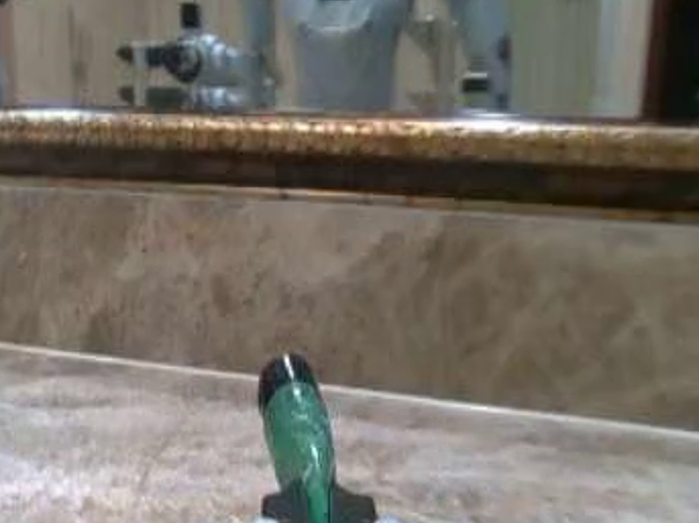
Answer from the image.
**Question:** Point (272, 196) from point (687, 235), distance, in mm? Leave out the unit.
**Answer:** 323

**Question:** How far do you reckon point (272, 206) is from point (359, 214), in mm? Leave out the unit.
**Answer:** 76

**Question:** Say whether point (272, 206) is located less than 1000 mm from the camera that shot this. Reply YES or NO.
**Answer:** YES

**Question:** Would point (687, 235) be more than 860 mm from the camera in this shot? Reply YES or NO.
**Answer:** NO

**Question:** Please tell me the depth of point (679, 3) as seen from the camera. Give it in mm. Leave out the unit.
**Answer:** 1421

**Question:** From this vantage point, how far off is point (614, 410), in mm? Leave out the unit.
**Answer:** 549

